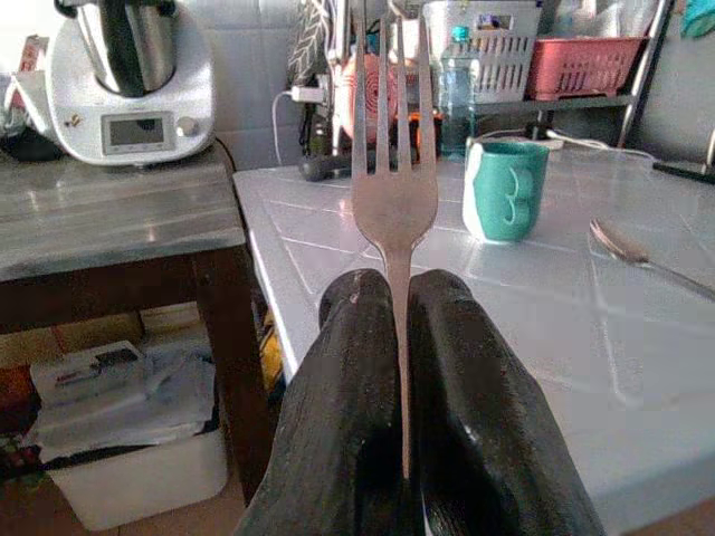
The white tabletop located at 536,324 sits 33.1 centimetres from the camera.
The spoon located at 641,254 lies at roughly 41.8 centimetres from the camera.
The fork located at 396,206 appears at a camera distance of 11.8 centimetres.
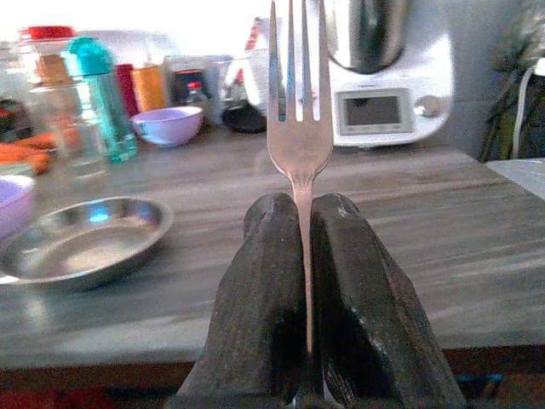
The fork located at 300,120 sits 11.3 centimetres from the camera.
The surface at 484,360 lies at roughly 23.2 centimetres from the camera.
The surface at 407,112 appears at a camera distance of 57.2 centimetres.
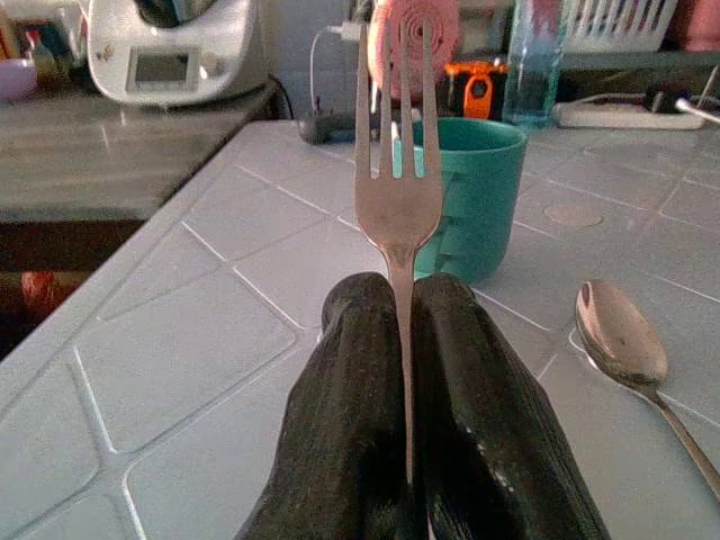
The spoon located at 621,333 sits 23.0 centimetres from the camera.
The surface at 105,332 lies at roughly 26.2 centimetres from the camera.
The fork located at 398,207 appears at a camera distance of 11.6 centimetres.
